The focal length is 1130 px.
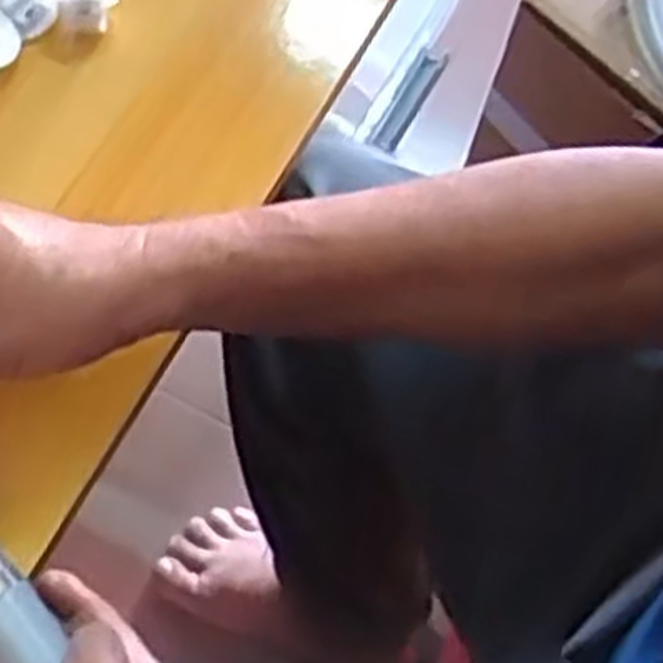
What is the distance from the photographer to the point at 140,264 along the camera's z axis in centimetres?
41.5

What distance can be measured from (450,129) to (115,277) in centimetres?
66.4

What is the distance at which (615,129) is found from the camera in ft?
2.456

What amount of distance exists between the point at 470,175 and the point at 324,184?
13.3cm

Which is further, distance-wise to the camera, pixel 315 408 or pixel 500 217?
pixel 315 408

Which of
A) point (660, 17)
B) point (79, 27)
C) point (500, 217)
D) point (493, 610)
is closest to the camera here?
point (500, 217)

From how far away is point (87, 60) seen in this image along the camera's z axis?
0.539 meters

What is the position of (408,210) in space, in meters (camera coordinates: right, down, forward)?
(0.030, -0.046, 0.433)

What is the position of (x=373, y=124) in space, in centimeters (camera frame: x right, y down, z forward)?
(3.1, -15.3, 82.6)

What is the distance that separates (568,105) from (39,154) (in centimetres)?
38.8

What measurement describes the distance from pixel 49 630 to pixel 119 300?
12.3cm

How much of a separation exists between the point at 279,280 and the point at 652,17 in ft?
1.408

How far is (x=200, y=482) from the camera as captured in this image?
98.8 centimetres

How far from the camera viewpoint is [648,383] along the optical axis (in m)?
0.533

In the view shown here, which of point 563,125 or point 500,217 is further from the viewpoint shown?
point 563,125

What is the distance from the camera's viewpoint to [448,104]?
40.22 inches

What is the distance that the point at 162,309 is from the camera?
16.59 inches

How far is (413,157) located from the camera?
1039mm

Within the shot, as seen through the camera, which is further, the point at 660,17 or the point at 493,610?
the point at 660,17

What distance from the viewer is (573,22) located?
746 millimetres

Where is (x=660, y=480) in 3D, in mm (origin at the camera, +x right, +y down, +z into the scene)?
(153, 69, 531)

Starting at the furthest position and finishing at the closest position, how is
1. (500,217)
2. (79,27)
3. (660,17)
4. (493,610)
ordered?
(660,17) → (493,610) → (79,27) → (500,217)

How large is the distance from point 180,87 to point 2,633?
0.905 ft
